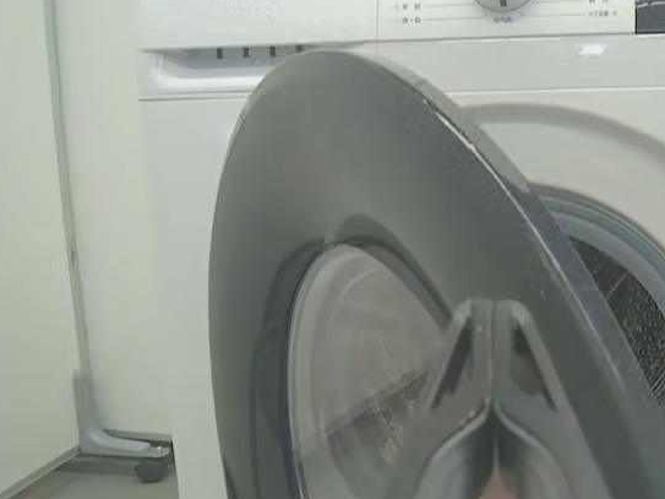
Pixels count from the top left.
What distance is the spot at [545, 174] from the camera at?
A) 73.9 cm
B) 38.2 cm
B
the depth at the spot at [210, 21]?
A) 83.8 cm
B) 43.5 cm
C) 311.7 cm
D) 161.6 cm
B
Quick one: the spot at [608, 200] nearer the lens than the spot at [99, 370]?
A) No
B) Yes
B
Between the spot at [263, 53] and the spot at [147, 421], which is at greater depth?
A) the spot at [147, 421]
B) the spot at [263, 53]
A
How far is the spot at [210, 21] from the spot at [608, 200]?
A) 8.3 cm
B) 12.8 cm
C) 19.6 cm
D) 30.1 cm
D
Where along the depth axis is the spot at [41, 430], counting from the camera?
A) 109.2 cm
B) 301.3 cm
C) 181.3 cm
A
